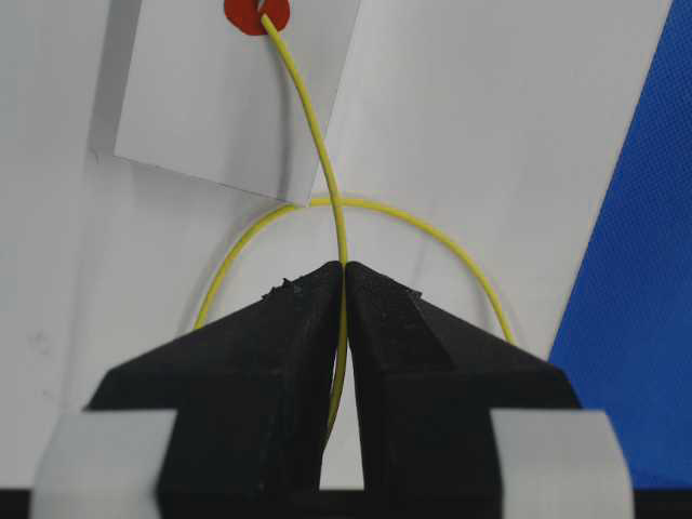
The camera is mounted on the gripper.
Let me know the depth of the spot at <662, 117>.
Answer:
approx. 8.5 in
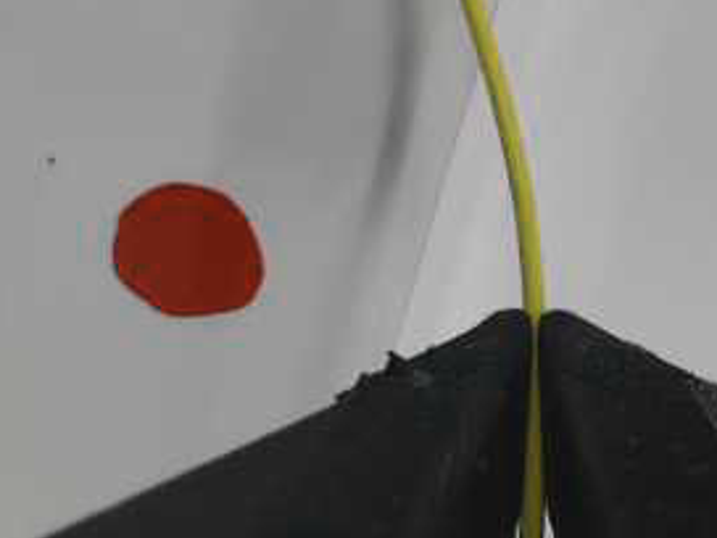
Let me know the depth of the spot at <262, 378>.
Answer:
approx. 7.5 in
